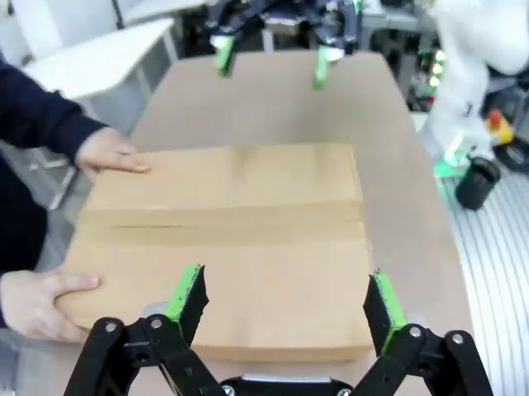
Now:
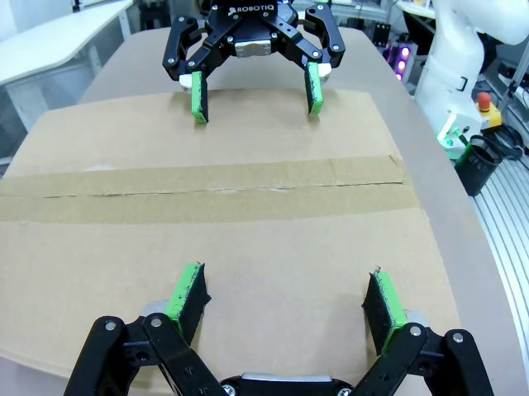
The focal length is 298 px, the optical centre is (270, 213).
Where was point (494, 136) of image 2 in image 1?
[505, 151]
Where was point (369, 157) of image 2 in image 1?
[347, 201]
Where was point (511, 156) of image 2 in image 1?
[519, 171]
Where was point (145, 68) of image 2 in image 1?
[191, 101]
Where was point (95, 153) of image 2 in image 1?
[162, 193]
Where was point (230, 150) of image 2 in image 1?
[252, 195]
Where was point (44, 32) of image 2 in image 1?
[92, 50]
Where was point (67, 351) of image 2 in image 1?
hidden
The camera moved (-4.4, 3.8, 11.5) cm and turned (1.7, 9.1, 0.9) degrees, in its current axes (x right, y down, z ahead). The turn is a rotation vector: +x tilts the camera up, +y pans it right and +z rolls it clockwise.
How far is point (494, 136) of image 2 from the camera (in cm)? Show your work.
In image 1: (505, 151)
Lens distortion: too large to triangulate
Depth by eye ~ 54.3 cm
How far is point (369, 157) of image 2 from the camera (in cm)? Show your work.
In image 1: (347, 201)
Lens distortion: small
With the camera's turn undone = (347, 201) rotated by (-1.7, -9.1, -0.9) degrees = (298, 209)
Disparity in x = 298 - 369 = -71 px
Pixels from centre = 298 - 270 = 28 px
Depth = (focal length * move right - pixels from centre * move ahead) / disparity = (298 * (-4.4) - 28 * 11.5) / (-71) = (-1311.2 - 322) / (-71) = -1633.2 / (-71) = 23.0 cm
